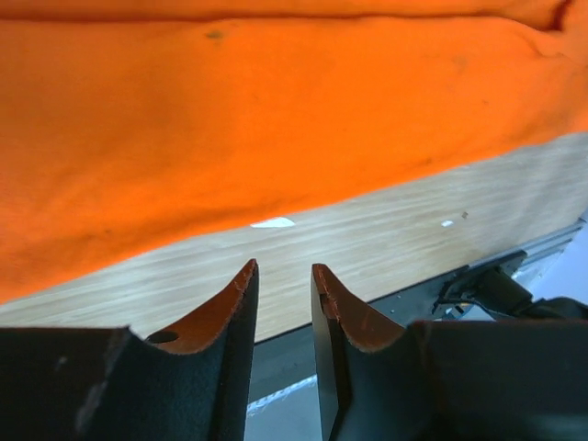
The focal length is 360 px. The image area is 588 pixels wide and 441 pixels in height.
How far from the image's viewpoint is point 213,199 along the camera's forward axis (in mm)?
204

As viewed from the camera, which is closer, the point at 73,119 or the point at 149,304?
the point at 73,119

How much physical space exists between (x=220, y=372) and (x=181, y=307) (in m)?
0.203

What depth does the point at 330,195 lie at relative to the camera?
0.827 ft

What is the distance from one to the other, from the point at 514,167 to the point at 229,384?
0.413 m

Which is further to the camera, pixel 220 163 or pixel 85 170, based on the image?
pixel 220 163

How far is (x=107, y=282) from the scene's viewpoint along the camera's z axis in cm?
20.8

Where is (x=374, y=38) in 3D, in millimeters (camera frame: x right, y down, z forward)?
(43, -100, 195)

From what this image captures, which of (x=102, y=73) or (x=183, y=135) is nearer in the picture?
(x=102, y=73)

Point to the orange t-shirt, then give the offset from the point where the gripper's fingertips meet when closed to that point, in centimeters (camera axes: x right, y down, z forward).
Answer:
[230,118], offset (-2.9, -7.0, 3.1)

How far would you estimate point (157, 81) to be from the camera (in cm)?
15.2

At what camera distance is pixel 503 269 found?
22.06 inches

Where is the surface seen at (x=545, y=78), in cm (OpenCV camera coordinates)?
(21.4, -12.3, 30.5)

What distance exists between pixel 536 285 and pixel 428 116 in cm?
69.9

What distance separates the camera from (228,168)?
198 millimetres

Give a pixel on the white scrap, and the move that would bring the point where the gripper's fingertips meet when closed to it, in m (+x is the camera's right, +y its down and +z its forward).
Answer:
[274,222], offset (-0.011, -0.018, 0.100)

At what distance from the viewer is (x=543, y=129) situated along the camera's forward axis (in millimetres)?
359

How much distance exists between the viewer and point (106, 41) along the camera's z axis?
13.5cm

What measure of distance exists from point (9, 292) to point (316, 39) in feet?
0.635
